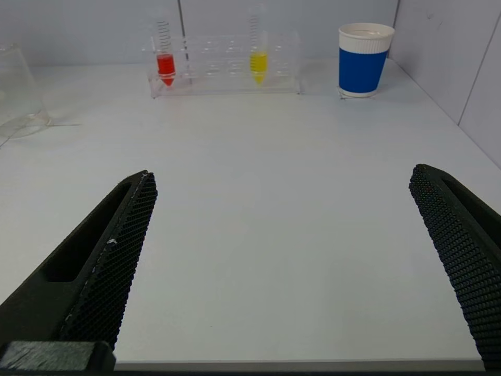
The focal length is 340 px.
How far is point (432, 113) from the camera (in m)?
0.48
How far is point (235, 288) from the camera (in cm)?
25.7
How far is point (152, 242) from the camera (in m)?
0.30
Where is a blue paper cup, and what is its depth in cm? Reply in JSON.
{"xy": [365, 39], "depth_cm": 45.7}
